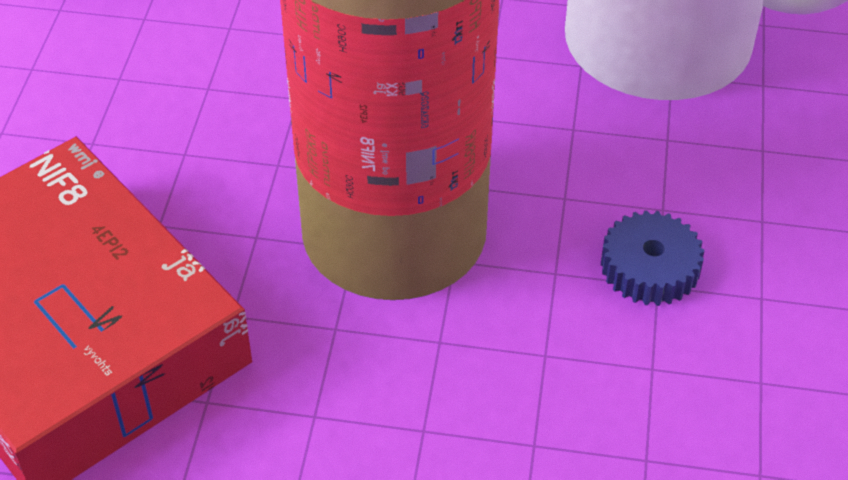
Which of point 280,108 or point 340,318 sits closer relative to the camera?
point 340,318

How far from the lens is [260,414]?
17.01 inches

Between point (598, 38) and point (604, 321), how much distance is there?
110mm

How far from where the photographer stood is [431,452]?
0.424m

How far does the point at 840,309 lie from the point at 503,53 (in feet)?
0.504

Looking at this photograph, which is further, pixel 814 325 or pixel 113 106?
pixel 113 106

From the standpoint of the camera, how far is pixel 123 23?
1.779ft

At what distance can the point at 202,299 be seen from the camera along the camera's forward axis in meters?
0.424

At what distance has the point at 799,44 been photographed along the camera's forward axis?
53.6 cm

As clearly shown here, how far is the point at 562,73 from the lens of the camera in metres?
0.526

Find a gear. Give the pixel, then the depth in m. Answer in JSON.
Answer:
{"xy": [652, 258], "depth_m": 0.459}

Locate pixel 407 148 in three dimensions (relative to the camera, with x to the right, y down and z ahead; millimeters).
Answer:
(-5, -25, 408)

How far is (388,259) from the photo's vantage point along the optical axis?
0.444 metres

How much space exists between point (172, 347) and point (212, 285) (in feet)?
0.079

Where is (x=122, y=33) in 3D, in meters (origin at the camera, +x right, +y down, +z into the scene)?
(-0.110, -0.075, 0.539)

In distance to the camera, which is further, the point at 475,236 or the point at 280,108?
the point at 280,108

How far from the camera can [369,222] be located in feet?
1.418
